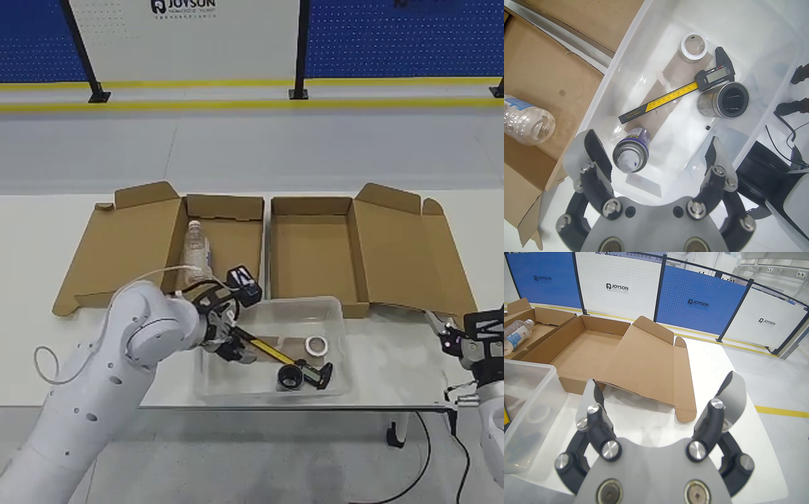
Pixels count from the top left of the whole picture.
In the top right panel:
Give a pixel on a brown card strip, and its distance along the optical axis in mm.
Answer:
[678,70], 215 mm

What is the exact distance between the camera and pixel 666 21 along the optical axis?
19.4 cm

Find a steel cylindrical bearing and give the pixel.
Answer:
(723, 99)

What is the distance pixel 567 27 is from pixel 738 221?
0.36 m

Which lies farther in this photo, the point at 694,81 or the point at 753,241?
the point at 753,241

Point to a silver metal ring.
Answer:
(693,46)

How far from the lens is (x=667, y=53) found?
21.0 cm

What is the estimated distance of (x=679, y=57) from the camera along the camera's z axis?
211 mm

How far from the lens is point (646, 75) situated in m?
0.21

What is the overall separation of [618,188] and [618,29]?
0.32 m

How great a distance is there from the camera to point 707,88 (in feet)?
0.68

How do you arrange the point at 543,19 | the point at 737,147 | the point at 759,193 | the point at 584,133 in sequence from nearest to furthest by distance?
1. the point at 584,133
2. the point at 737,147
3. the point at 543,19
4. the point at 759,193

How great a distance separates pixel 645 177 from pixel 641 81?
0.648ft

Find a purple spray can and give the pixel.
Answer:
(632, 152)

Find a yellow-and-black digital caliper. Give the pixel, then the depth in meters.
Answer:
(670,95), 0.216 meters

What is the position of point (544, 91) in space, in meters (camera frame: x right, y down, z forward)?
(-0.218, -0.079, 0.215)

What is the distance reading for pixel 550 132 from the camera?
213mm

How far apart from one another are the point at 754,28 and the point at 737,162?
10.65 inches

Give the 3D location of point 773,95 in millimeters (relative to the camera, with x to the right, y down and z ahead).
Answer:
(155, -46, 136)

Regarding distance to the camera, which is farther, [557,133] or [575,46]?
[557,133]

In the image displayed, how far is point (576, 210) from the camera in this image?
0.07 m

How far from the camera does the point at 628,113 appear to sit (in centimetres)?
21.9
